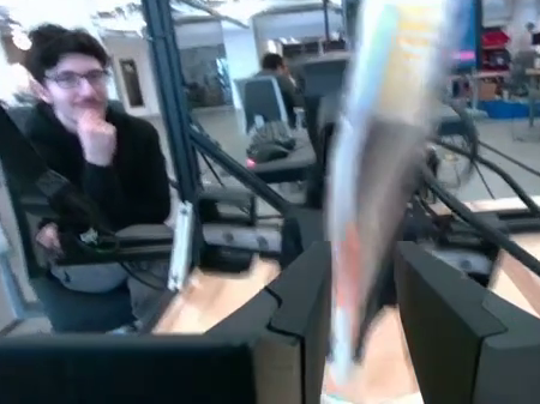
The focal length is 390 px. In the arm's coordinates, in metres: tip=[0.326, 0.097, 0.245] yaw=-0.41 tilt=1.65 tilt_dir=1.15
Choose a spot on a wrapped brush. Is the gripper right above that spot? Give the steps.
Wrapped brush: at (381, 140)
Spot straight below the gripper: (364, 255)
Offset right in the image: about 0.007 m
Offset up in the image: about 0.002 m
Image right, in the arm's axes = (cos(yaw), sin(yaw)) = (cos(-0.41), sin(-0.41)) = (0.917, -0.399)
Image up, in the arm's axes = (-sin(yaw), cos(yaw)) = (0.399, 0.917)
Move = offset right * image right + offset up * image up = 0.007 * (0.917, -0.399) + 0.002 * (0.399, 0.917) = (0.007, -0.001) m
Goal = tip + move = (0.326, 0.097) + (0.007, -0.001) = (0.333, 0.096) m
Distance to move = sqrt(0.007^2 + (-0.001)^2) = 0.007 m
Lined up (within 0.02 m)? 0.007 < 0.02, so yes
